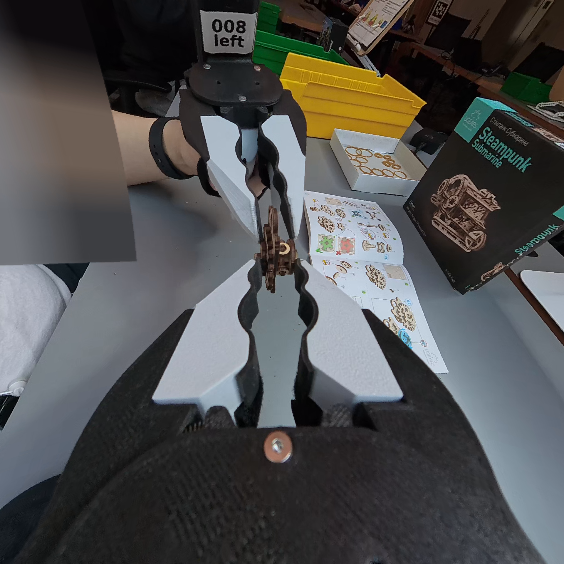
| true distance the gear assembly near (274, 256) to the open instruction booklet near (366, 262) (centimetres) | 22.7 |
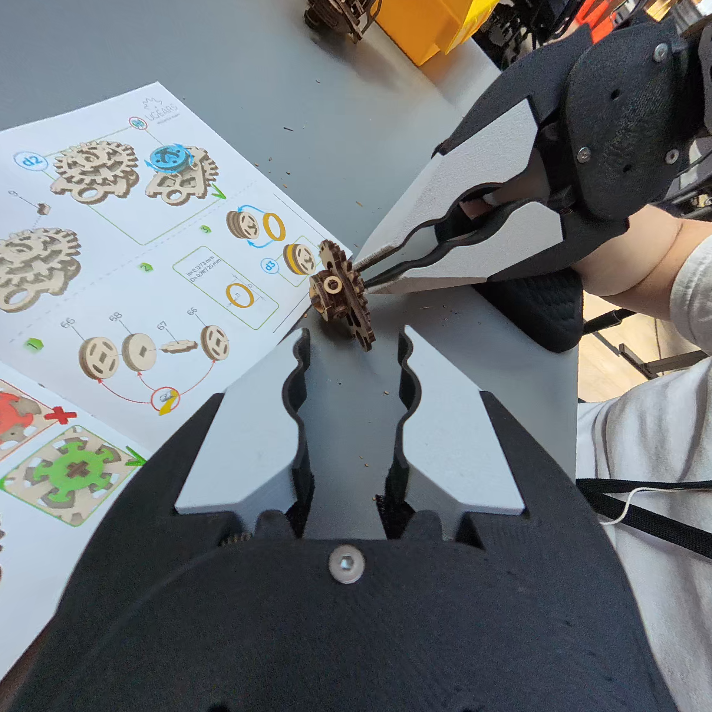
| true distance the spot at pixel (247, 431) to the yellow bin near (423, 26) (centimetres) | 42.8 |
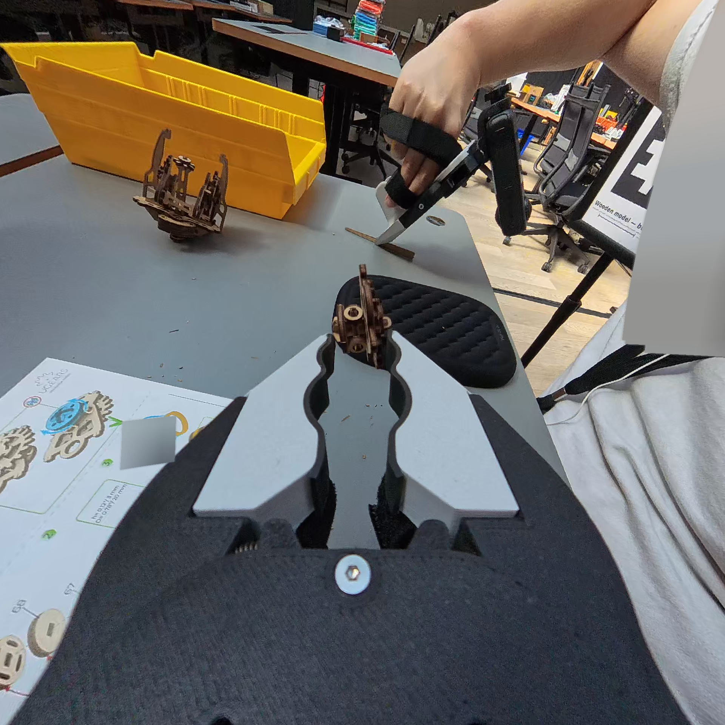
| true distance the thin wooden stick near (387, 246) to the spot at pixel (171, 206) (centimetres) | 25.2 |
